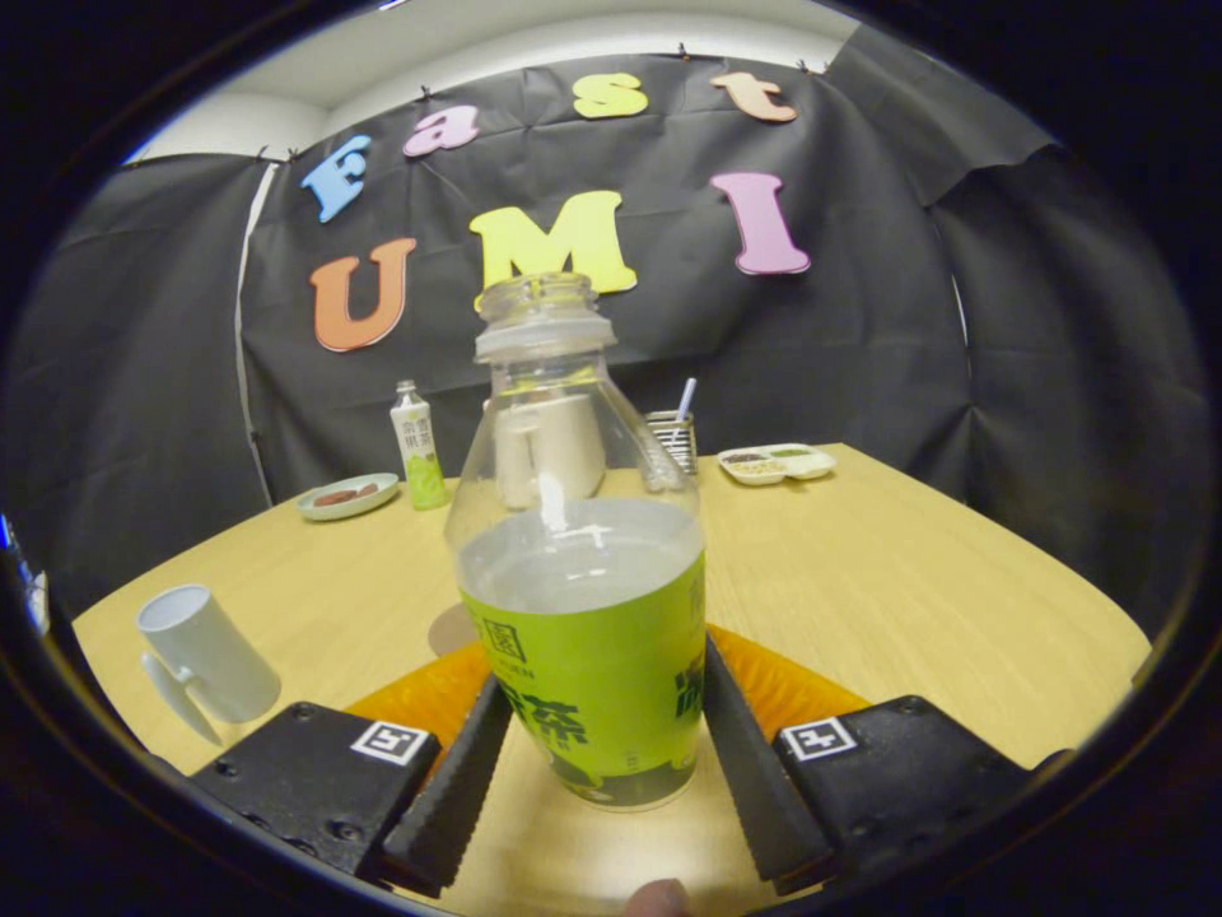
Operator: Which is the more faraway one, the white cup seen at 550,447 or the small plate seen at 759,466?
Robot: The small plate
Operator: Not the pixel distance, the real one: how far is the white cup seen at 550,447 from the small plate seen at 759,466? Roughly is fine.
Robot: Approximately 49 cm
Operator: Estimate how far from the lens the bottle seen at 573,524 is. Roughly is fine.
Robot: Approximately 9 cm
